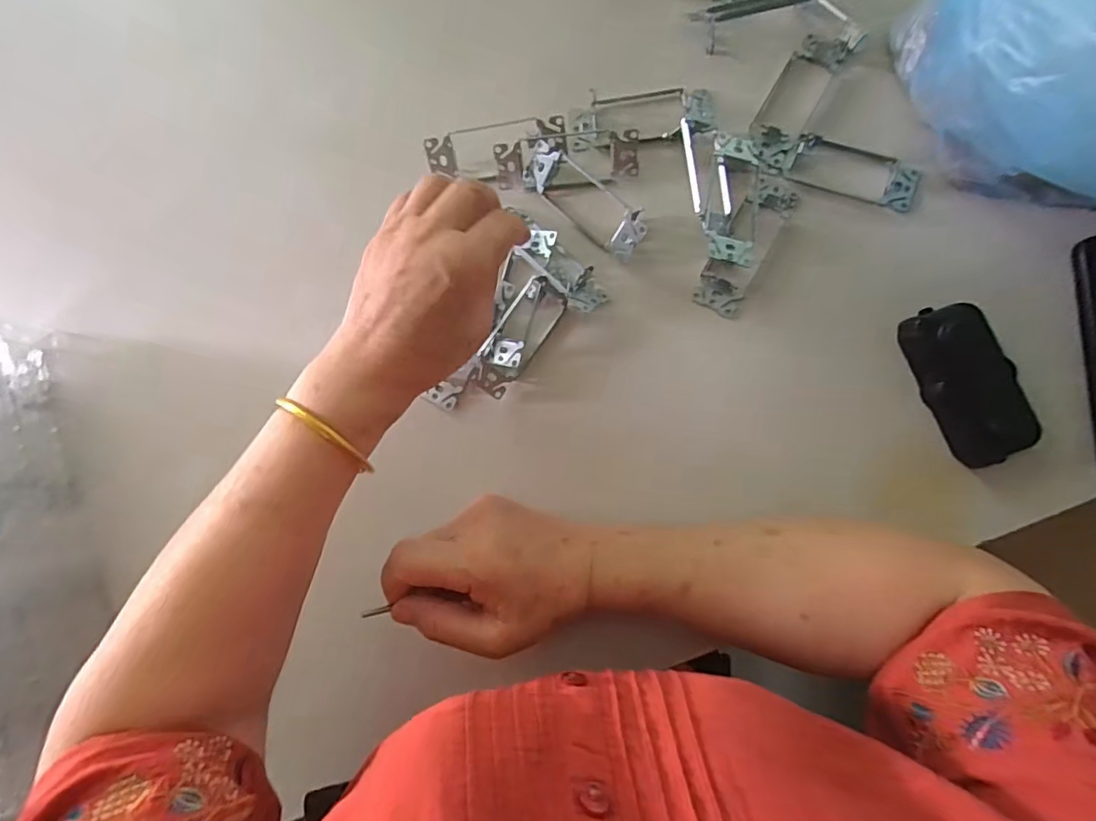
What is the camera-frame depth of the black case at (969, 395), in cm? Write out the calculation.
Edge pixels: (926, 307), (1006, 460)
Actual size across the line of sight ≈ 11.7 cm
Apparent size = sqrt((1006 - 926)^2 + (460 - 307)^2) = 173 px
Focal length ≈ 540 px
Depth = focal length * actual size / apparent size = 540 * 11.7 / 173 = 36.5 cm
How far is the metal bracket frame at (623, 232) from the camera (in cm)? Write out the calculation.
Edge pixels: (531, 155), (642, 241)
Actual size across the line of sight ≈ 10.4 cm
Apparent size = sqrt((642 - 531)^2 + (241 - 155)^2) = 140 px
Depth = focal length * actual size / apparent size = 540 * 10.4 / 140 = 40.1 cm
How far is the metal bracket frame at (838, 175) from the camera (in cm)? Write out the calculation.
Edge pixels: (753, 142), (919, 189)
Actual size across the line of sight ≈ 12.5 cm
Apparent size = sqrt((919 - 753)^2 + (189 - 142)^2) = 173 px
Depth = focal length * actual size / apparent size = 540 * 12.5 / 173 = 39.0 cm
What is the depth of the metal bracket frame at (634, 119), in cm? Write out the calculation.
Edge pixels: (568, 121), (714, 113)
Actual size across the line of sight ≈ 11.0 cm
Apparent size = sqrt((714 - 568)^2 + (121 - 113)^2) = 146 px
Depth = focal length * actual size / apparent size = 540 * 11.0 / 146 = 40.7 cm
